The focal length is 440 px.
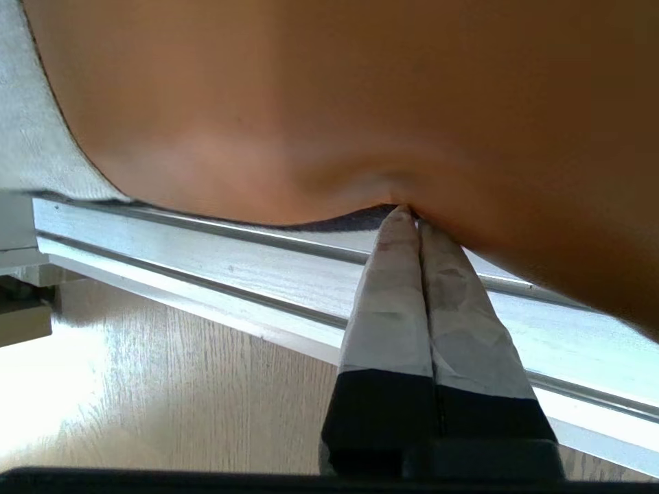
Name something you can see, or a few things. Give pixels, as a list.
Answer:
- rust-brown leather panel [412,102]

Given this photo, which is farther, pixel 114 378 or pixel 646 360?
pixel 114 378

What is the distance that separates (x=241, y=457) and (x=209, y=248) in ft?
0.866

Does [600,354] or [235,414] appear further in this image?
[235,414]

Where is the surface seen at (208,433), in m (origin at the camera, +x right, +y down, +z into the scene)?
(-0.135, 0.211, 0.514)

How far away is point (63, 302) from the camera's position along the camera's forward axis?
66.0cm

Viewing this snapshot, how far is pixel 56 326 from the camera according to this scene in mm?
681

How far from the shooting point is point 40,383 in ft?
2.473

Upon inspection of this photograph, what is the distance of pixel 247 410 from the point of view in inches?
18.47

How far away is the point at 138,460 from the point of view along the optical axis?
61.2 cm

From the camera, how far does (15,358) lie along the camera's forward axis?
0.793 m

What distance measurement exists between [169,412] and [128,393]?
8.3 cm

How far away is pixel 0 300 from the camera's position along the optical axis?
613mm

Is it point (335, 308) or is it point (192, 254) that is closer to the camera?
point (335, 308)

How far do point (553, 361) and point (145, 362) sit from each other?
1.631 feet

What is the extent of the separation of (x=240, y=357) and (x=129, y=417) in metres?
0.254

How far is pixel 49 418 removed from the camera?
0.759m

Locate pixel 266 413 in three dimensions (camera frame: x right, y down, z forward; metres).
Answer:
(-0.062, 0.168, 0.453)
